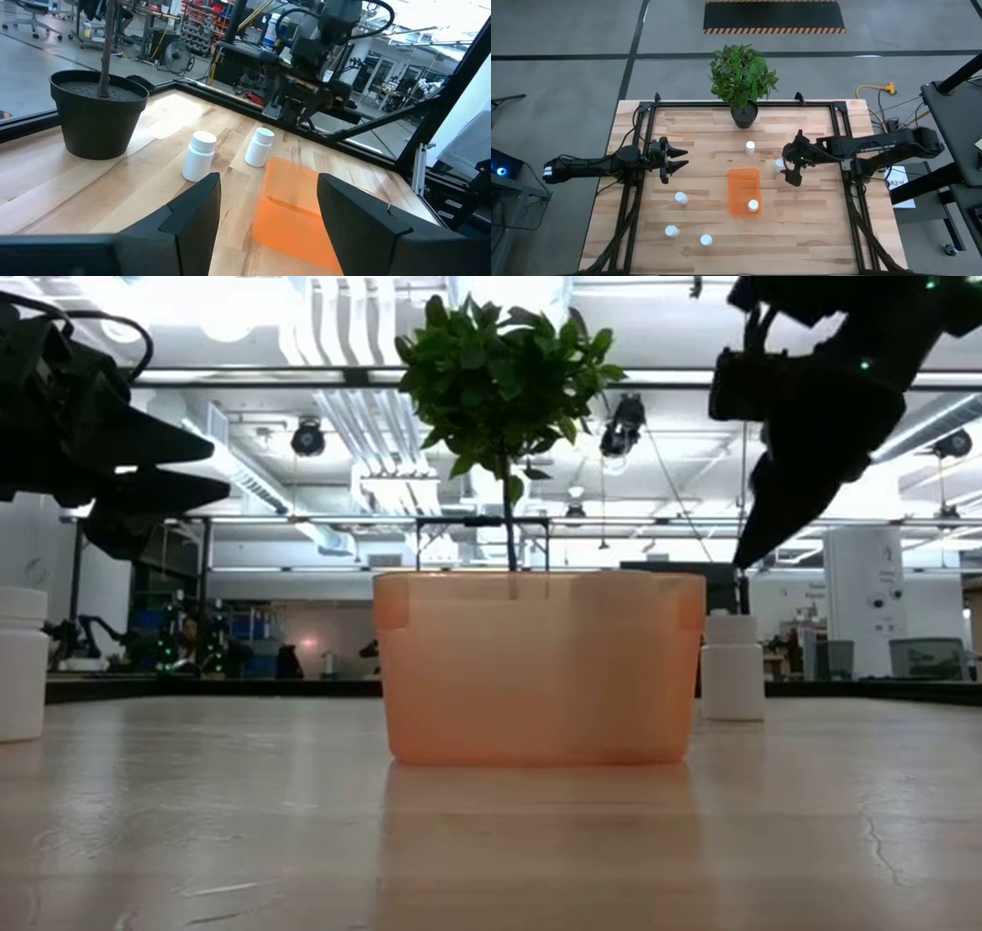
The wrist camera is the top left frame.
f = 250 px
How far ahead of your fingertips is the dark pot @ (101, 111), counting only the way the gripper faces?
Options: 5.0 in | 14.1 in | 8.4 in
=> 8.4 in
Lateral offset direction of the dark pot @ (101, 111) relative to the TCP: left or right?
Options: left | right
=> left
